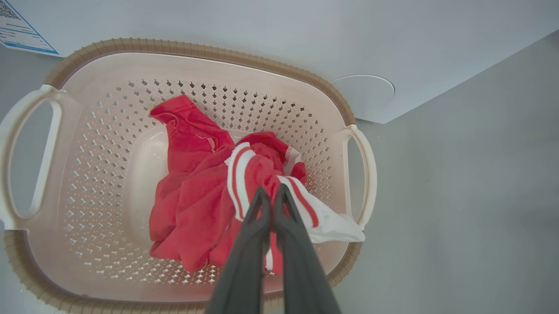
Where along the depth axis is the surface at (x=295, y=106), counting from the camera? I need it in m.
0.255 m
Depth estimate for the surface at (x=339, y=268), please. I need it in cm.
18.9 cm
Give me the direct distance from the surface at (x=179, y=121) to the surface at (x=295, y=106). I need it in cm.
14.1 cm
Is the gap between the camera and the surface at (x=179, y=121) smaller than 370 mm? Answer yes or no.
Yes
